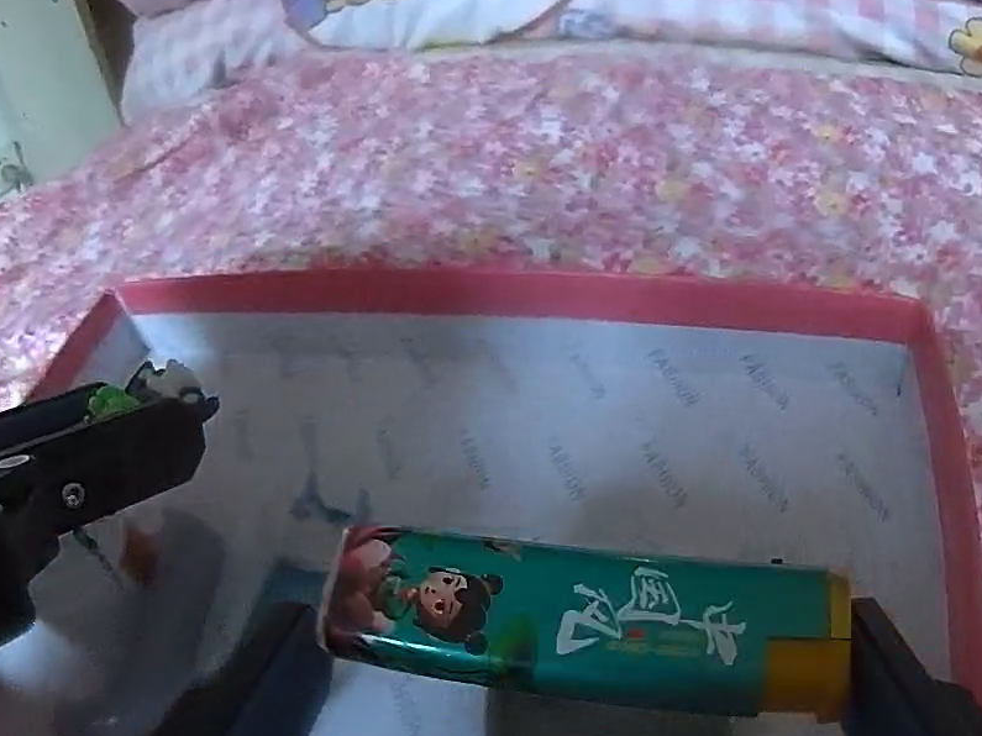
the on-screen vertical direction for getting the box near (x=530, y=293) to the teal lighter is down
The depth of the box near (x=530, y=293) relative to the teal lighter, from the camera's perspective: farther.
